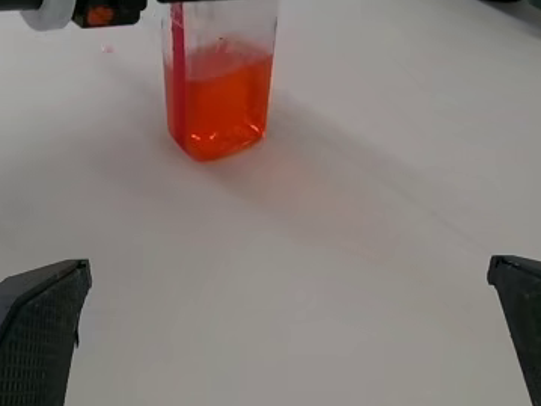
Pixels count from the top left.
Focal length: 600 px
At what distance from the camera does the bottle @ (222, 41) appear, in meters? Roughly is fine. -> 0.30
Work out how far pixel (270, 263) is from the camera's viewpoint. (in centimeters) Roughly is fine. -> 30
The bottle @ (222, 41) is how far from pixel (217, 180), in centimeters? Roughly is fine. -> 8
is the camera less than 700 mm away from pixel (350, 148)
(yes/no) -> Yes.
